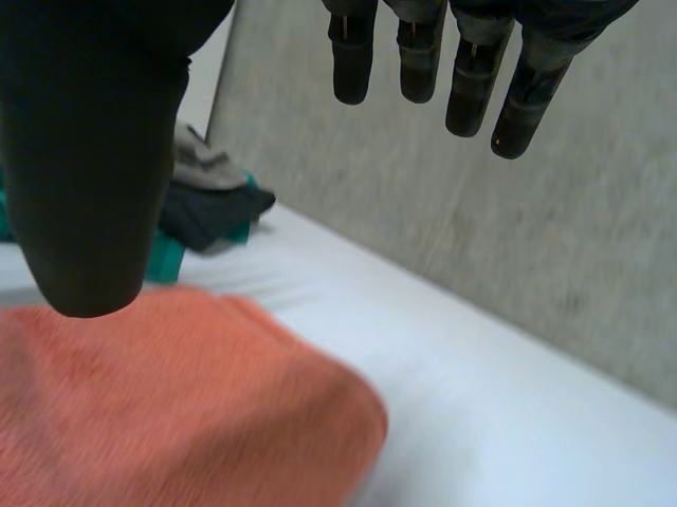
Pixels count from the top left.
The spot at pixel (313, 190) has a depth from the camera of 78.9cm.
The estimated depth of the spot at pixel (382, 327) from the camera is 45.2cm.
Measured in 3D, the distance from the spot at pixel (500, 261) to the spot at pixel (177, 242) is 44.5cm.
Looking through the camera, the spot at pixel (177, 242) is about 46.4cm away.
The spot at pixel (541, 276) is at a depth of 58.1cm.
